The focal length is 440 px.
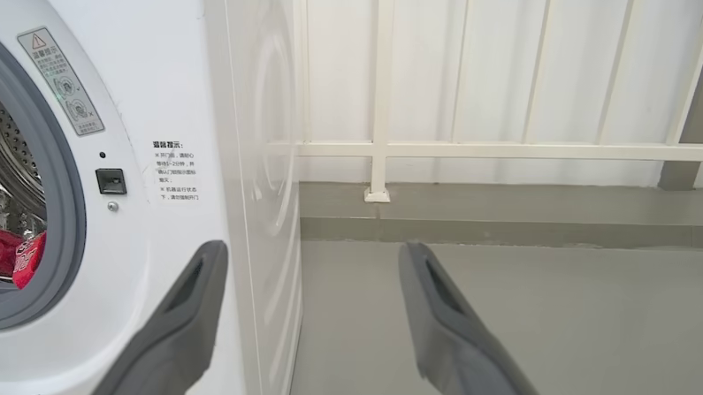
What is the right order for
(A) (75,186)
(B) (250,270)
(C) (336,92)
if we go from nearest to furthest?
(A) (75,186) < (B) (250,270) < (C) (336,92)

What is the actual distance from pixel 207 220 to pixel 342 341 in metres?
0.616

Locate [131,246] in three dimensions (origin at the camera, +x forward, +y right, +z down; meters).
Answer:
(0.360, -0.195, 0.044)

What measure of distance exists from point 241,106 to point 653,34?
53.84 inches

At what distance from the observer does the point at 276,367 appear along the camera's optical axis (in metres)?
0.559

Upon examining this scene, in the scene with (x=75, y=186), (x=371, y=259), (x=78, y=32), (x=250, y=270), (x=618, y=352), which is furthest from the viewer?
(x=371, y=259)

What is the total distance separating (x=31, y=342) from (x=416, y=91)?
1.213m

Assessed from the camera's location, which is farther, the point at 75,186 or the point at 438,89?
the point at 438,89

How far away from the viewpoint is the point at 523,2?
1.291 meters

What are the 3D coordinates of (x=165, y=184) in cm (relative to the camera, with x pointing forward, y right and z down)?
(31.9, -14.4, -1.0)

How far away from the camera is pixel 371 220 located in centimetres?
126.7

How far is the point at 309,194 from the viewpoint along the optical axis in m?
1.407

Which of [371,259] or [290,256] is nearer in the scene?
[290,256]

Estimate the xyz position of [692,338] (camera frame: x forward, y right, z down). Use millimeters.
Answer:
(918, 683, 285)

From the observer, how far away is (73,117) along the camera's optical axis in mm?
320

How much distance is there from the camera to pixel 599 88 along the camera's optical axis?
1.340m

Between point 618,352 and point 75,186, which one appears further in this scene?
point 618,352

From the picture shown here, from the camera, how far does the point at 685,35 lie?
1.308m

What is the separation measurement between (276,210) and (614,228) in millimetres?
1064

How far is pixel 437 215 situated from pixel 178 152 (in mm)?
1051

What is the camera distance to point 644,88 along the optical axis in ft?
4.445

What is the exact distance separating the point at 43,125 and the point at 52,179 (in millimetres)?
46

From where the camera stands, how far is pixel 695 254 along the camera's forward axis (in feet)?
4.057
